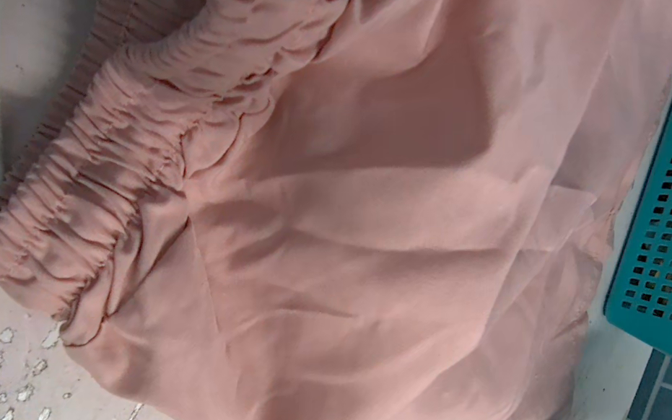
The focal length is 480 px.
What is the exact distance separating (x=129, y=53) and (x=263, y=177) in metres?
0.05

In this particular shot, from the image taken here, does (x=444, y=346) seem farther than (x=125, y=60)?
Yes

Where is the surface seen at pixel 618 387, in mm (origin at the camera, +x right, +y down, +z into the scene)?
(350, 213, 630)

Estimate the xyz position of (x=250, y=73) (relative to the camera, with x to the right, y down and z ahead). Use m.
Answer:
(-0.024, -0.033, 0.135)

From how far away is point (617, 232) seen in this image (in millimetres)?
510

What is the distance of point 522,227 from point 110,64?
145 mm

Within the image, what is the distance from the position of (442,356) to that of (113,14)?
0.489ft

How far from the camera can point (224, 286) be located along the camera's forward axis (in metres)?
0.16

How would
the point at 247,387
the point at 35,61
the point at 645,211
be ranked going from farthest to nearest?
1. the point at 645,211
2. the point at 247,387
3. the point at 35,61

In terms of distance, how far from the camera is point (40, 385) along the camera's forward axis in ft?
0.50

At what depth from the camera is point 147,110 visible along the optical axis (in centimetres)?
13.2

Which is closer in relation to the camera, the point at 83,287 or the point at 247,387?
the point at 83,287

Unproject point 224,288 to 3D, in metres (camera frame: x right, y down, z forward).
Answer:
(-0.038, 0.025, 0.159)

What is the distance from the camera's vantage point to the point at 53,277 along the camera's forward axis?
0.421ft

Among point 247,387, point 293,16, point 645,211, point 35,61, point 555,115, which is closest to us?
point 293,16

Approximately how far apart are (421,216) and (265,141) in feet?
0.18

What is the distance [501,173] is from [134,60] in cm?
11.8

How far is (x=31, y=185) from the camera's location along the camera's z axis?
4.91 inches

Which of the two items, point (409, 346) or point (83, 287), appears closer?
point (83, 287)

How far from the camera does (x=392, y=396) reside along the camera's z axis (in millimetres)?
178

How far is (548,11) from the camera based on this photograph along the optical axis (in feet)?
0.61

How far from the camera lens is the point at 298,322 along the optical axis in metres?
0.17

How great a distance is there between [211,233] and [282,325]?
1.55 inches
